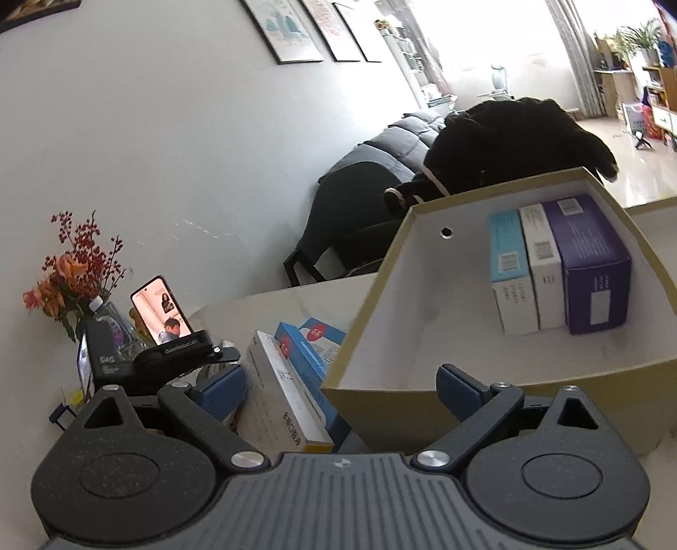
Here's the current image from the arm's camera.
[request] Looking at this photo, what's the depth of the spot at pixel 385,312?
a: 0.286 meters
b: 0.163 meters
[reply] a
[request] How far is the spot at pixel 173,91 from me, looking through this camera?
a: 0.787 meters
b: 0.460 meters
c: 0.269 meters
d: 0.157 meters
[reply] a
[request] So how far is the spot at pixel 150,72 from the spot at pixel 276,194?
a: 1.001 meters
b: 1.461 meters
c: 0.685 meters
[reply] c
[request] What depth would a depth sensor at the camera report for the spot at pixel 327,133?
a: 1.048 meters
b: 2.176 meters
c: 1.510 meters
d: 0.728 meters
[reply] c
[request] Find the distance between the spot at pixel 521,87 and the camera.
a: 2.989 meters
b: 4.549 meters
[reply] a
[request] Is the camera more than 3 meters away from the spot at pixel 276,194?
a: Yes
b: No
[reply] b
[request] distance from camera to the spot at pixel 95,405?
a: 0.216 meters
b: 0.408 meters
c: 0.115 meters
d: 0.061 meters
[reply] d
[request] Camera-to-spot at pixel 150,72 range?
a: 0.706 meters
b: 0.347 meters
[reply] a
